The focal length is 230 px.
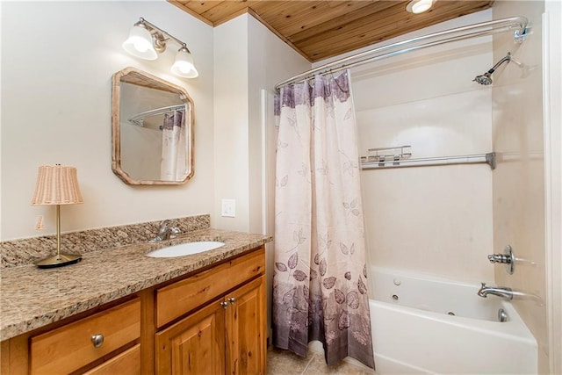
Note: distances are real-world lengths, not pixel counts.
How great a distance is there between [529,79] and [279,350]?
7.43ft

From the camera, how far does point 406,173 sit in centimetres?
207

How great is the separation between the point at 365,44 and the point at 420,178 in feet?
4.51

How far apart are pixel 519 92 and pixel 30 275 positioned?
2444 mm

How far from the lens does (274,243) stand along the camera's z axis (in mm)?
1822

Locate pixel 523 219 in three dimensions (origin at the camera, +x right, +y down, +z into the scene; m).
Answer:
(1.32, 0.18, 1.26)

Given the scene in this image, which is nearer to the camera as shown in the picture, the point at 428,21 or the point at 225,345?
the point at 225,345

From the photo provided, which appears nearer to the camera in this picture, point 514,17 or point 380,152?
point 514,17

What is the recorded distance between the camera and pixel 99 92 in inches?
47.2

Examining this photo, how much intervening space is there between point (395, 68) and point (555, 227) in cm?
169

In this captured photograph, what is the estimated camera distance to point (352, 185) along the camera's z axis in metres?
1.52

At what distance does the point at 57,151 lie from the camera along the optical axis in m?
1.06

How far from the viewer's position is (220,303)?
3.59 ft

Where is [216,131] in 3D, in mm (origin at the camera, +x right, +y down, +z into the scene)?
(-501, -436, 1810)

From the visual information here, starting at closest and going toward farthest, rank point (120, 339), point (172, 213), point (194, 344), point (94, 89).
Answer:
1. point (120, 339)
2. point (194, 344)
3. point (94, 89)
4. point (172, 213)

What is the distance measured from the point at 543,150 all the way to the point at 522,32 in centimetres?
71

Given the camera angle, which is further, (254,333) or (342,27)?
(342,27)

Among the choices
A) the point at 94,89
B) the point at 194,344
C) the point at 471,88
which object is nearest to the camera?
the point at 194,344

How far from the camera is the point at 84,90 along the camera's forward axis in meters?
1.14

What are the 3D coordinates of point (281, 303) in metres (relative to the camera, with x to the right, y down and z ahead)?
(0.00, 0.83, 1.67)

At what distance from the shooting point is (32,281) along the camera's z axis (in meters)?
0.77

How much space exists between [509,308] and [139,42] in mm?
2598

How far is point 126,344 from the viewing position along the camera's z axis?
755 mm
